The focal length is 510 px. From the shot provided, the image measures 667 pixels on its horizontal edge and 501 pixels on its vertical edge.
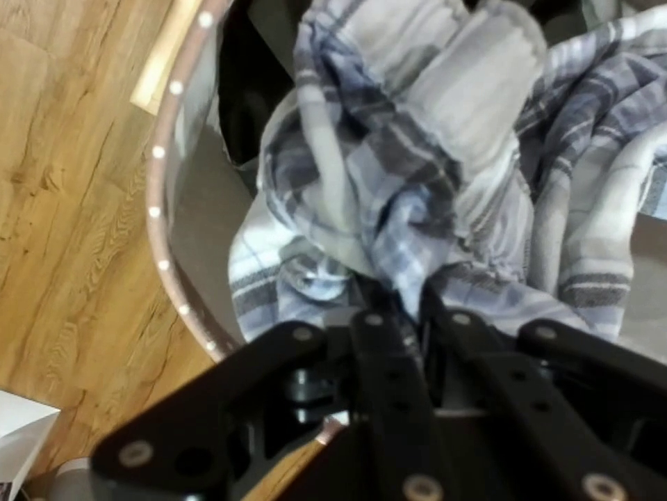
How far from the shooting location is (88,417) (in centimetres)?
155.8

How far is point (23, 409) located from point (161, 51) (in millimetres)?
1300

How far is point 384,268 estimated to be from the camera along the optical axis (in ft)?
0.489

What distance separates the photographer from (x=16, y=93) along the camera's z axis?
1.050 metres

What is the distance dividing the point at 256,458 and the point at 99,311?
4.610 ft

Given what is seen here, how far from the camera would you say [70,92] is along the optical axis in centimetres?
106.5

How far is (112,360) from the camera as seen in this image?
4.760ft

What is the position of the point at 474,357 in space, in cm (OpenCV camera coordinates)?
(3.0, 2.3, 11.2)

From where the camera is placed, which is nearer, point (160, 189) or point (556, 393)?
point (556, 393)

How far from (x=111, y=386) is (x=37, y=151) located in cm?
74.3

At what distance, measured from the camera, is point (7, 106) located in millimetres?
1061

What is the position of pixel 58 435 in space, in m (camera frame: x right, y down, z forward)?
(-0.885, 0.593, 1.580)

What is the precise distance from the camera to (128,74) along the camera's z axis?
1.062 m

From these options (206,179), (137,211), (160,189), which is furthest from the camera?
(137,211)

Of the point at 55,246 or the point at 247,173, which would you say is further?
the point at 55,246

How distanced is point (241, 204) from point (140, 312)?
1114 mm

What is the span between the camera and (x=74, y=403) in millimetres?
1521

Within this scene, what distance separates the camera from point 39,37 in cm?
100.3

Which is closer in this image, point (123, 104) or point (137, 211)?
point (123, 104)

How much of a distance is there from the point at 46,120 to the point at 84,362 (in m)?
0.715

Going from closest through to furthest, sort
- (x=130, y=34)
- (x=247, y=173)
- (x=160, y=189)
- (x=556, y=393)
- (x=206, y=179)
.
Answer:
(x=556, y=393) → (x=160, y=189) → (x=206, y=179) → (x=247, y=173) → (x=130, y=34)

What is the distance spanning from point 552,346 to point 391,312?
0.137ft

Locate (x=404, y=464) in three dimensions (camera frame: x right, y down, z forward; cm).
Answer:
(1.0, 3.1, 7.4)
